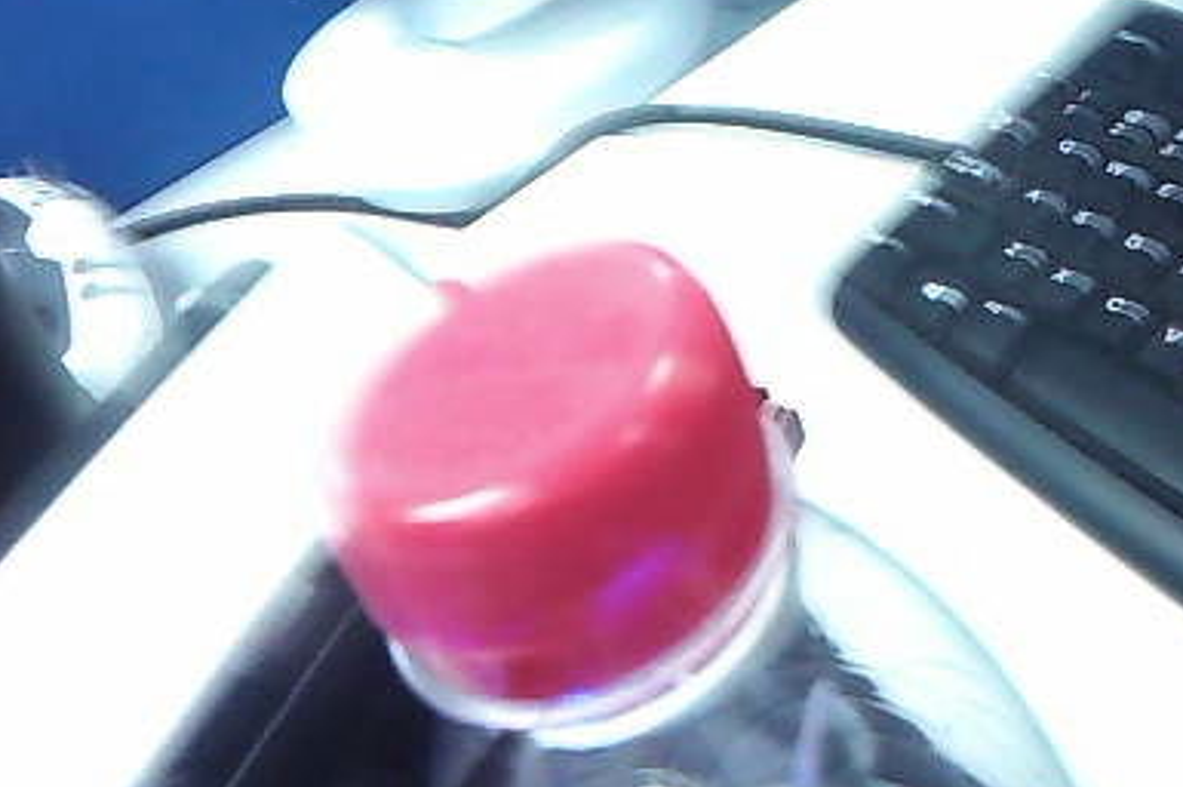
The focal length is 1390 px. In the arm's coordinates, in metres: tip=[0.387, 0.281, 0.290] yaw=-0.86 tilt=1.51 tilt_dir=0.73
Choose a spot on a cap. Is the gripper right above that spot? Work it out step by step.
Cap: pixel (563, 462)
Going straight down, the gripper lands at: (667, 741)
Offset right in the image: about -0.001 m
Offset up in the image: about 0.006 m
Image right, in the arm's axes = (cos(yaw), sin(yaw)) = (cos(-0.86), sin(-0.86)) = (0.652, -0.758)
Image up, in the arm's axes = (-sin(yaw), cos(yaw)) = (0.758, 0.652)
Move = offset right * image right + offset up * image up = -0.001 * (0.652, -0.758) + 0.006 * (0.758, 0.652) = (0.004, 0.005) m
Target = tip + move = (0.387, 0.281) + (0.004, 0.005) = (0.391, 0.286) m
Length of the move = sqrt(0.004^2 + 0.005^2) = 0.006 m
Lined up (within 0.02 m)? 0.006 < 0.02, so yes
